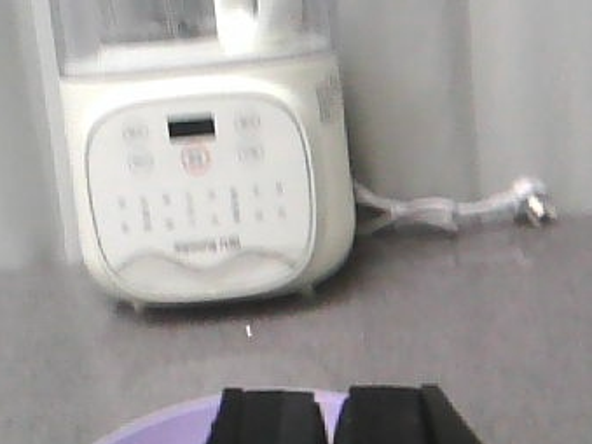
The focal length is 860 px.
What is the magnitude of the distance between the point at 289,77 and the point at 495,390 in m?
0.243

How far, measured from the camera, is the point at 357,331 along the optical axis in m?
0.553

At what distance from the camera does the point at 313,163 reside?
572mm

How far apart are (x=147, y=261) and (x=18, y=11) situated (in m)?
0.305

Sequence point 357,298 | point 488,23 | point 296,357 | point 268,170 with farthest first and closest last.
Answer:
point 488,23
point 357,298
point 268,170
point 296,357

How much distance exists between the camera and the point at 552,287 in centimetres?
59.0

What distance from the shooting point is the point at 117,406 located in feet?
1.597

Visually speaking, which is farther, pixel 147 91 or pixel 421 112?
pixel 421 112

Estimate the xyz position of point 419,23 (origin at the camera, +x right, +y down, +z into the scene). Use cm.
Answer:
(10.6, -16.9, 73.5)

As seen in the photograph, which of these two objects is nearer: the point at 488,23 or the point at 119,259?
the point at 119,259

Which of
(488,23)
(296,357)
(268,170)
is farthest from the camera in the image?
(488,23)

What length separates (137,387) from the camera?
1.672 feet

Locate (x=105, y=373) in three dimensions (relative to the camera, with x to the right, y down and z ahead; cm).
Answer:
(-11.5, 9.2, 53.4)

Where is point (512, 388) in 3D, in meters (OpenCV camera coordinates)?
(0.114, 0.088, 0.454)

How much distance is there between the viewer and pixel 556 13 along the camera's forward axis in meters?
0.729

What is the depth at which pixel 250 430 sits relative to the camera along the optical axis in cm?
10.2

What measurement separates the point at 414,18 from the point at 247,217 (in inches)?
10.62

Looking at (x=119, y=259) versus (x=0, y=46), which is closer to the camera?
(x=119, y=259)

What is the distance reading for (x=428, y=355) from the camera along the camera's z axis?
506 mm

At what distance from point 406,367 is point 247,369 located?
0.094 metres

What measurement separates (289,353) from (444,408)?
426 millimetres

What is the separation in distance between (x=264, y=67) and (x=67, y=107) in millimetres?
137

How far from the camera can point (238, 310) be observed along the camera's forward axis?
60.9 centimetres
